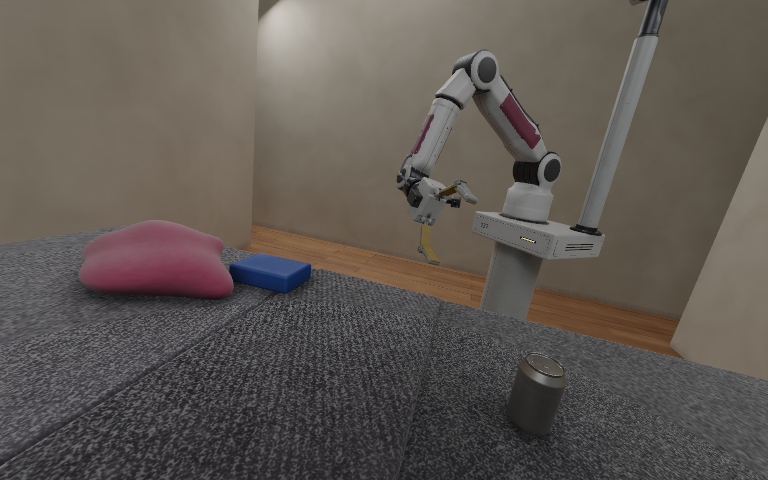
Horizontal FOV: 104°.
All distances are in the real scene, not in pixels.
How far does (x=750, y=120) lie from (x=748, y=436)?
3.157 meters

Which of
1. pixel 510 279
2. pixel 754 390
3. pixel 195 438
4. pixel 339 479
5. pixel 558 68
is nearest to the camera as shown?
pixel 339 479

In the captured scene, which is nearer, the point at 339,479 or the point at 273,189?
the point at 339,479

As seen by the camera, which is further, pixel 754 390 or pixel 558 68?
pixel 558 68

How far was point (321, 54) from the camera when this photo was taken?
3.172m

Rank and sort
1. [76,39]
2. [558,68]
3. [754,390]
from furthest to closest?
[558,68] → [76,39] → [754,390]

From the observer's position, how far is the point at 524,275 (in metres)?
1.043

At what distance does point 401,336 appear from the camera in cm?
67.2

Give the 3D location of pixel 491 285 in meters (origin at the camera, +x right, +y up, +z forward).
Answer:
(0.395, -0.167, 1.112)

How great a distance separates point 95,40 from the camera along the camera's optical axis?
1575 millimetres

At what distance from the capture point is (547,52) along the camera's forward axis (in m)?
2.635

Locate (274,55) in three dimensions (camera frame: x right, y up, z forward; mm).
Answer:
(-1198, 2019, 3314)

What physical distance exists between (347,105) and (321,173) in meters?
0.780

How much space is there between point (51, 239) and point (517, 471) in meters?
1.338

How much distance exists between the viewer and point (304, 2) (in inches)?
122.48

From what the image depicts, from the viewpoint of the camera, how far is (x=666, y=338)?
7.695 ft

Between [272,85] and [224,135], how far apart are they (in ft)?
4.112

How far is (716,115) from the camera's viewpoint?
241.5cm

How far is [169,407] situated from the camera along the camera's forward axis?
1.372 feet

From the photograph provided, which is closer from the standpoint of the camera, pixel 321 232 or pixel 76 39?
pixel 76 39

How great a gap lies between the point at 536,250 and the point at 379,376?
613 millimetres

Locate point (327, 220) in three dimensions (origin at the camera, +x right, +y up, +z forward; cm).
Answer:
(-66.2, 22.8, 354.8)

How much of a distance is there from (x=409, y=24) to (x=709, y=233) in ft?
10.632
